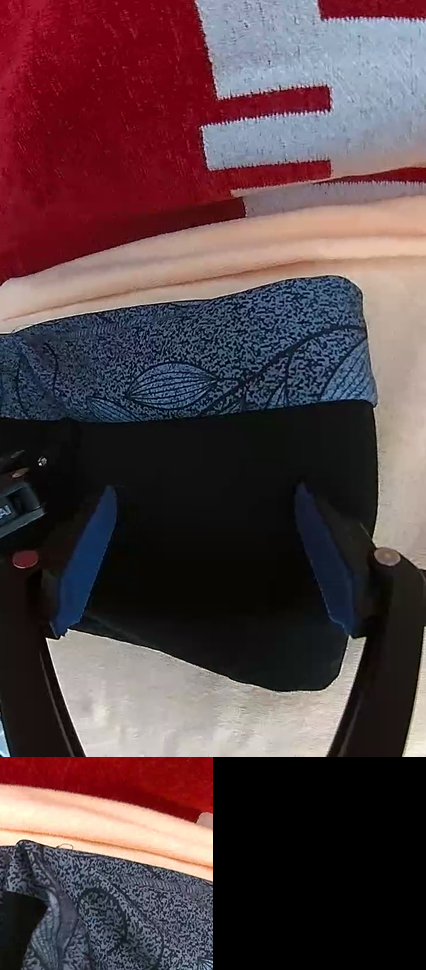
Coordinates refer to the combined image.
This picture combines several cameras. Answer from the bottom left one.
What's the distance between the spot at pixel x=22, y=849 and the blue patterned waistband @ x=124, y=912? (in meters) 0.054 m.
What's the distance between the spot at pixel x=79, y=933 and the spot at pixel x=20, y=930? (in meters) 0.025 m.
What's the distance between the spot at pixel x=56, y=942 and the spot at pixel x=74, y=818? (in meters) 0.091 m.
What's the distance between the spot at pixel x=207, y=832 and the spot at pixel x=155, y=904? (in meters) 0.111 m.
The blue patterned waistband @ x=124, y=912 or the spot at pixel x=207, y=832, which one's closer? The blue patterned waistband @ x=124, y=912.
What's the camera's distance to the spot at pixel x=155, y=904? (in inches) 4.7 in.
